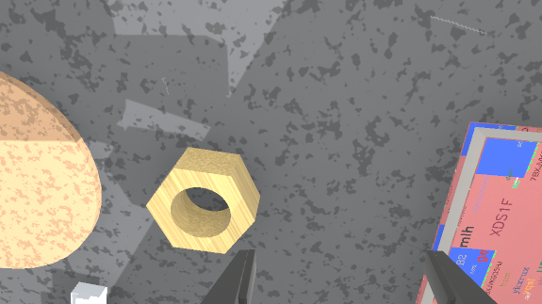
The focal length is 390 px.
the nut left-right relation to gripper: Left.
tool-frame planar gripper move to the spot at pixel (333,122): Left: 0.00 m, up: 0.03 m.
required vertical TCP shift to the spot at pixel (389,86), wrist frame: Up: 0.04 m.
